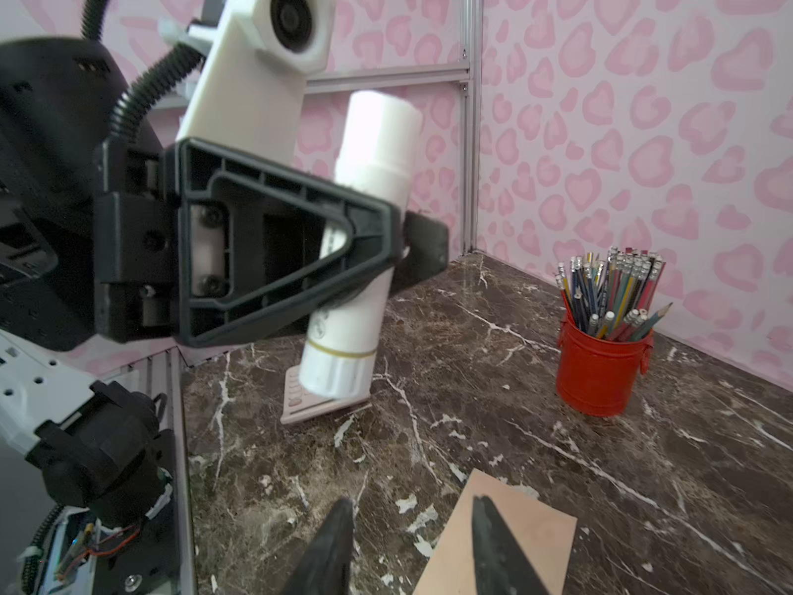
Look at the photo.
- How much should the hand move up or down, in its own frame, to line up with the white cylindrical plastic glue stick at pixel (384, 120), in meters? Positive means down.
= -0.087
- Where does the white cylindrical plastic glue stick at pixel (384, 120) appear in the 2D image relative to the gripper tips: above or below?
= above
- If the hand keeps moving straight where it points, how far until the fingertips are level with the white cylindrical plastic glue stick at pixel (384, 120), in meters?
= 0.048
